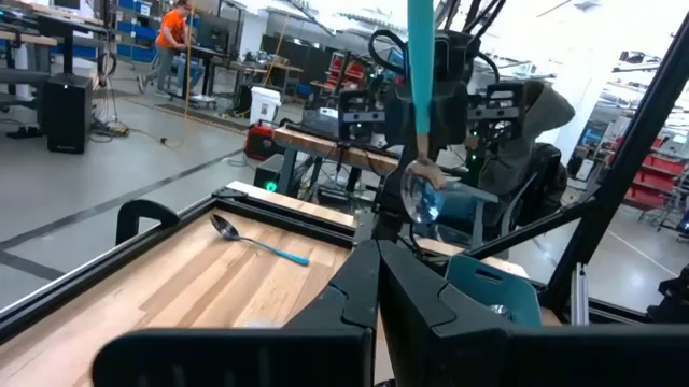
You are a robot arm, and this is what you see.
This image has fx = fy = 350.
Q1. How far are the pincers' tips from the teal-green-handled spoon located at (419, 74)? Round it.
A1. 8 in

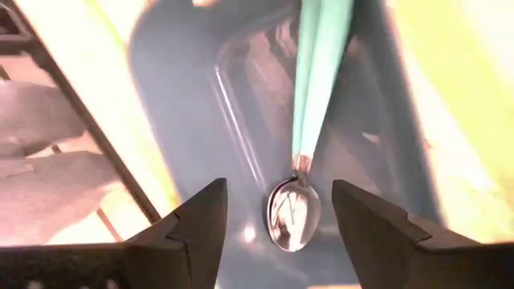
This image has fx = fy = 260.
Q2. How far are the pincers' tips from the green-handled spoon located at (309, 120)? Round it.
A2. 3 in

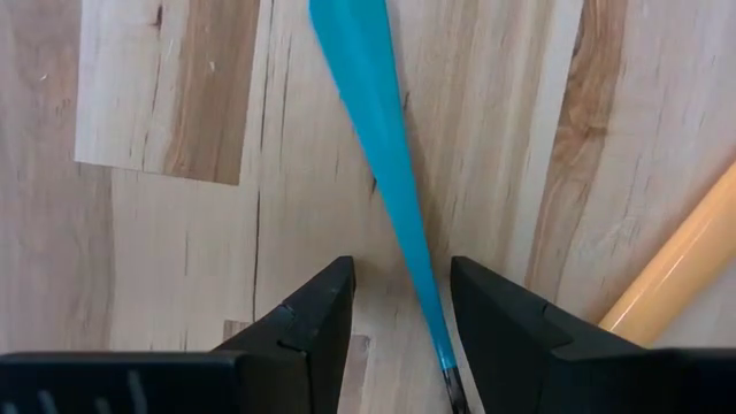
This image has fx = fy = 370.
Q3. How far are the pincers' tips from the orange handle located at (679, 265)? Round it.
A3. 3 in

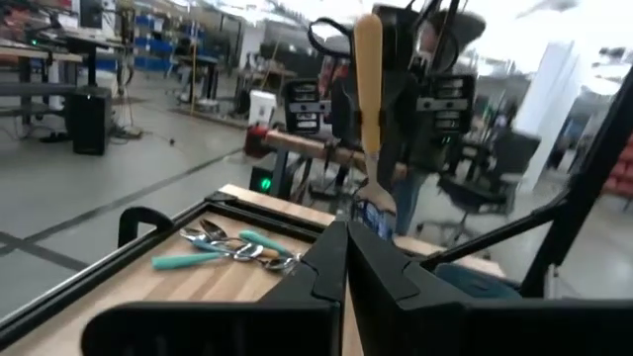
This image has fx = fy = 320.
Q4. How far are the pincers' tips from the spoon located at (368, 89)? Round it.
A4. 6 in

